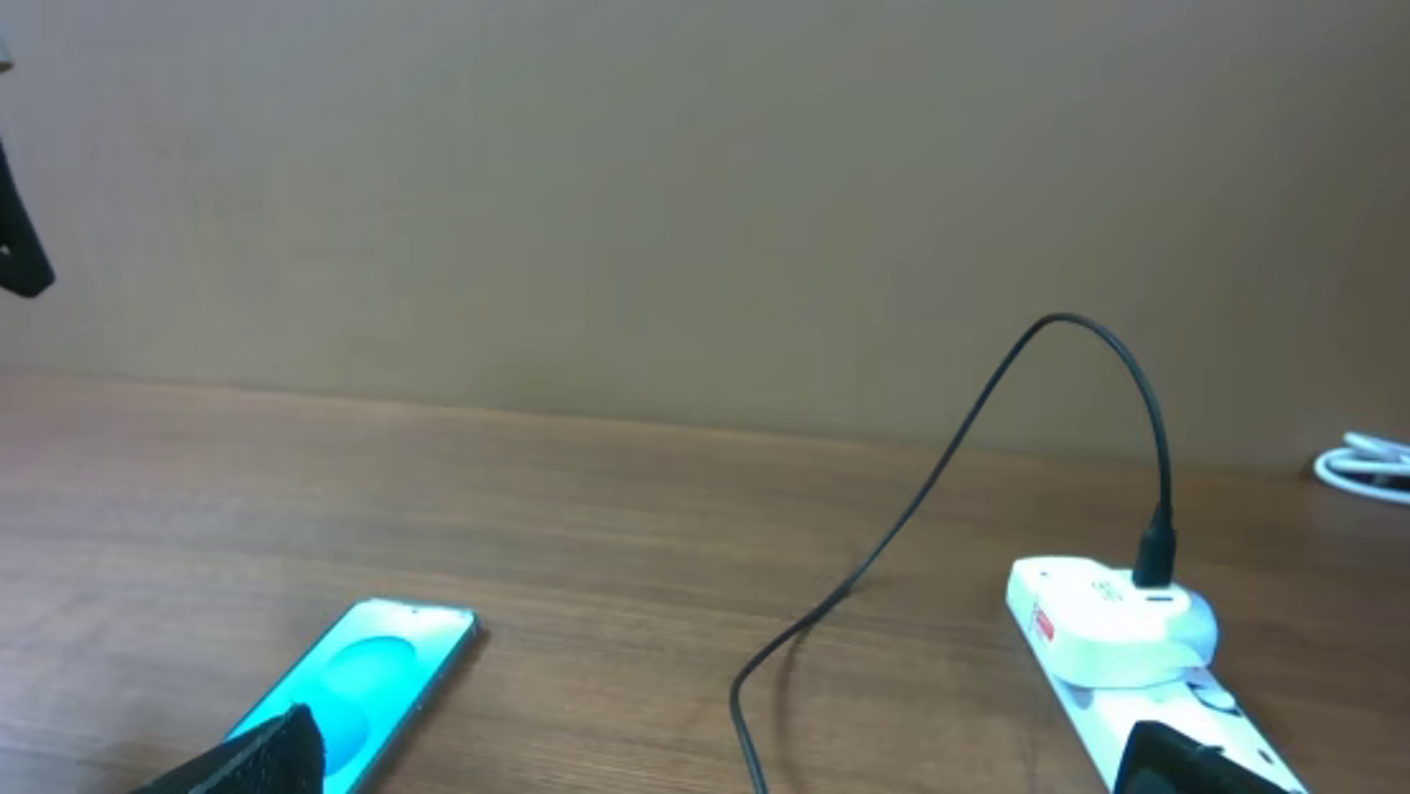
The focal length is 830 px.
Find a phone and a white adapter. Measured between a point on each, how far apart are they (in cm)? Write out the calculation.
Phone: at (367, 673), depth ≈ 37.0 cm
White adapter: at (1121, 637), depth ≈ 33.3 cm
Difference across the image ≈ 32.2 cm
Depth difference = 37.0 - 33.3 = 3.7 cm
Straight-line distance = √(difference across the image² + depth difference²) = √(32.2² + 3.7²) = 32.4 cm
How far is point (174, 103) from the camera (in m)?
0.620
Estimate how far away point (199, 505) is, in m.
0.527
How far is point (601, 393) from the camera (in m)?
0.665
